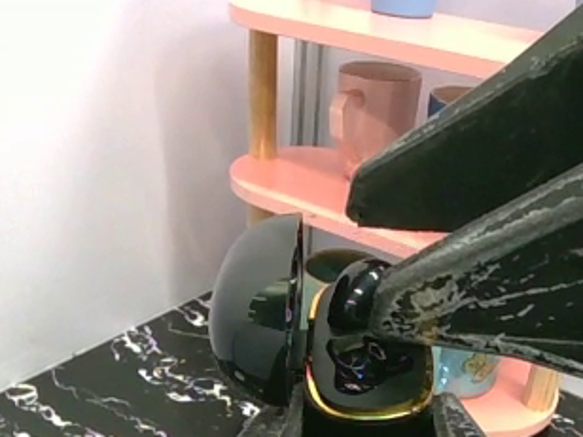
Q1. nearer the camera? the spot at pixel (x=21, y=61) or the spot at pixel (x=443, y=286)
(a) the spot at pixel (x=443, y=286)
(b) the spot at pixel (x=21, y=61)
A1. (a)

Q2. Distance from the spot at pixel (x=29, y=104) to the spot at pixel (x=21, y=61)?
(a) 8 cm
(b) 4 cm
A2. (b)

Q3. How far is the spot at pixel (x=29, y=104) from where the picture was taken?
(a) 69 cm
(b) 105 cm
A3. (a)

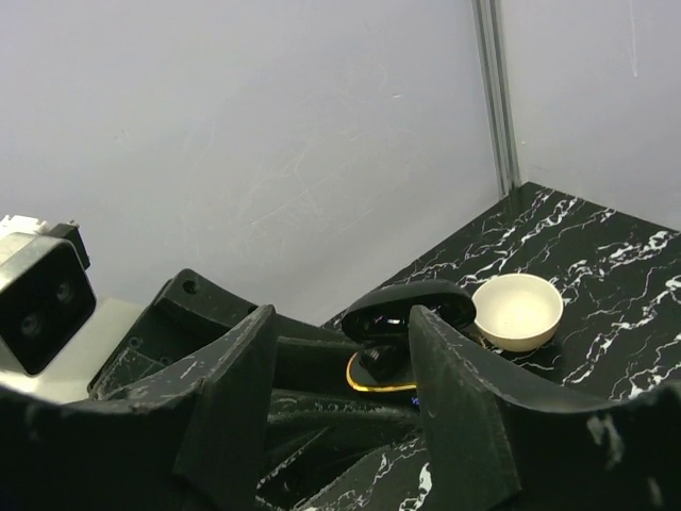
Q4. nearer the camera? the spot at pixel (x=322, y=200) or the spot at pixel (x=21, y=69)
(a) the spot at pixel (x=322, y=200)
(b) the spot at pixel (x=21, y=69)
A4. (b)

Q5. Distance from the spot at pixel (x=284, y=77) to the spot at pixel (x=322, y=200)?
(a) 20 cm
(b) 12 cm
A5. (a)

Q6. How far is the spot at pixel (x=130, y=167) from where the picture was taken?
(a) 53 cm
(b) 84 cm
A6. (a)

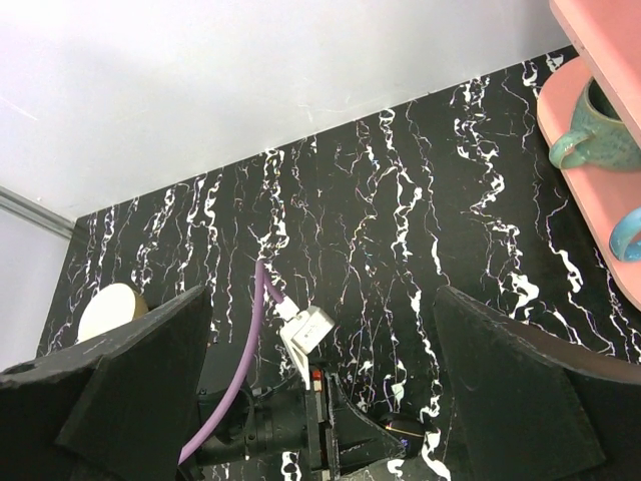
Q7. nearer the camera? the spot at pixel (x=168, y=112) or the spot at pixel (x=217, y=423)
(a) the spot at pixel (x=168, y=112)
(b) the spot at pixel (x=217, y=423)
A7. (b)

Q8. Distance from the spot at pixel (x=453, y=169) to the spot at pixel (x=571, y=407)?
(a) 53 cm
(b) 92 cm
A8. (a)

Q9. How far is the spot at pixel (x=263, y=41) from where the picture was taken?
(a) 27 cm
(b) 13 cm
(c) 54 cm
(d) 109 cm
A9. (c)

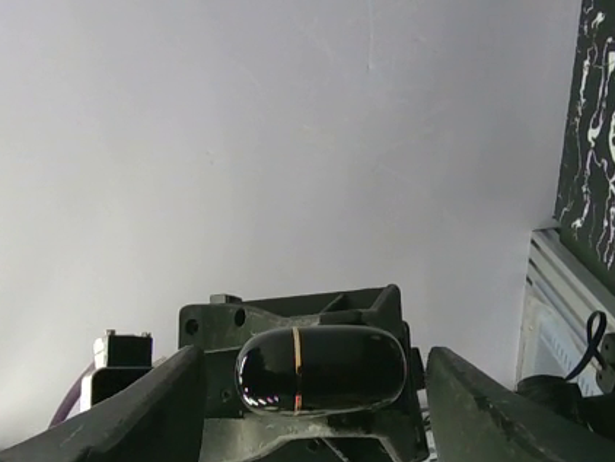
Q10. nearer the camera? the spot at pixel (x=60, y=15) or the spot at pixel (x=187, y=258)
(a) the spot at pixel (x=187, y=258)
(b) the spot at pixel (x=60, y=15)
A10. (b)

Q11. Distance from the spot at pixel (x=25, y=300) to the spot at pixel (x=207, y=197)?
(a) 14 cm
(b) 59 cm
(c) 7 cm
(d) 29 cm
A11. (d)

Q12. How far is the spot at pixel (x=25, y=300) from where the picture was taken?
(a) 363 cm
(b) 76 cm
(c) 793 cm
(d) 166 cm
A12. (b)

